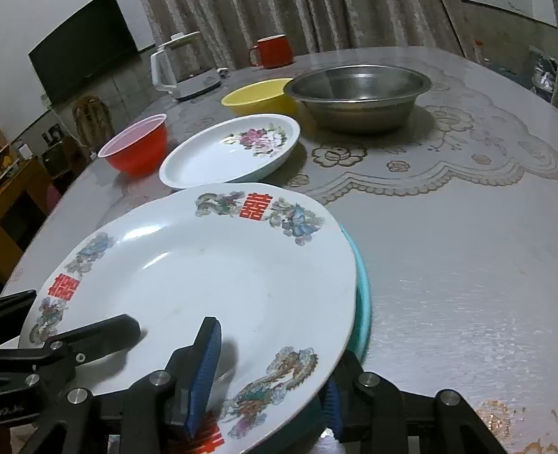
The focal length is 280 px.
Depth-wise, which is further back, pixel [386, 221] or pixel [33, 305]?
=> Pixel [386, 221]
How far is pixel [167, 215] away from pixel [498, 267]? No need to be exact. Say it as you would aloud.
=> Twenty-three centimetres
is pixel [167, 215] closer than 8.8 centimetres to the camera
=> No
